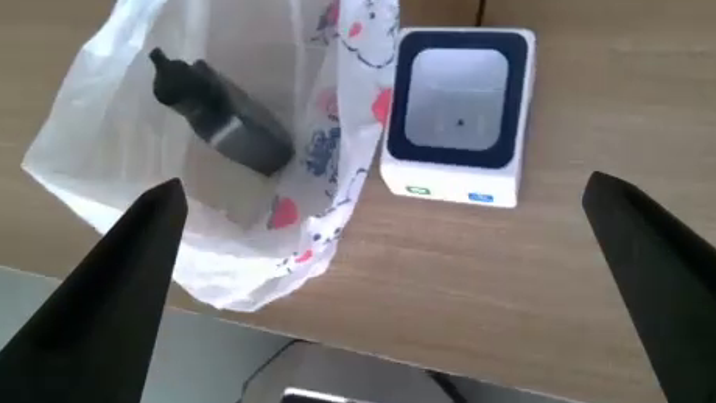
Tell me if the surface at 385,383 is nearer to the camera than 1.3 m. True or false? True
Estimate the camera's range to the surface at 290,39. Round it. Approx. 0.45 m
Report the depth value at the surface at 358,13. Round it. Approx. 0.36 m
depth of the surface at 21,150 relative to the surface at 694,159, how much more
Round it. Approx. 0.18 m
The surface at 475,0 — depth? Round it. Approx. 0.42 m
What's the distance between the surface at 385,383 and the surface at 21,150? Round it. Approx. 0.69 m
